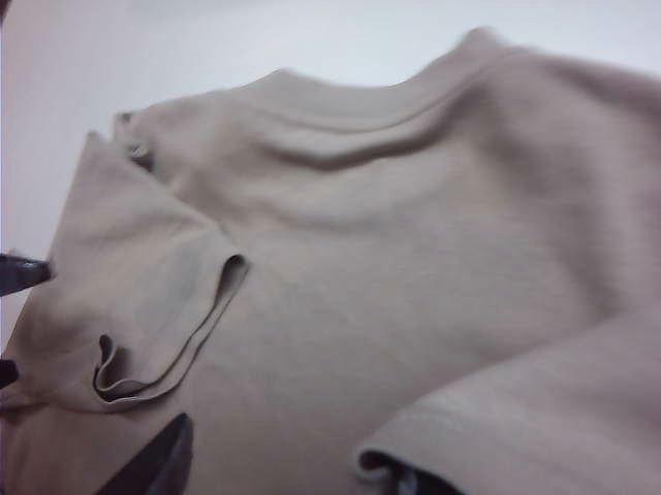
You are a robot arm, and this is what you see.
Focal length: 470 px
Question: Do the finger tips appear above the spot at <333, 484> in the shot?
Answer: Yes.

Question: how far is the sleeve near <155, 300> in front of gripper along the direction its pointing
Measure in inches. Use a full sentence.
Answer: The gripper's remaining advance to be level with the sleeve near <155, 300> is 6.8 in.

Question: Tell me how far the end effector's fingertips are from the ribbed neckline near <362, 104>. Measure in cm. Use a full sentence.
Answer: The straight-line distance between the gripper tips and the ribbed neckline near <362, 104> is 19.6 cm.

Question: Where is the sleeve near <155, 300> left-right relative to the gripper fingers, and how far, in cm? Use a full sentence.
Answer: In the left-right direction, the sleeve near <155, 300> is displaced from the claw by 11.0 cm left.

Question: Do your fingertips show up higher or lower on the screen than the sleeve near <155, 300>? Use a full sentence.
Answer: In the photo, the fingertips appear lower than the sleeve near <155, 300>.

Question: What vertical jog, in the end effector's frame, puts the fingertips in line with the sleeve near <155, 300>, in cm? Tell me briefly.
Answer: It's 10.5 cm down.

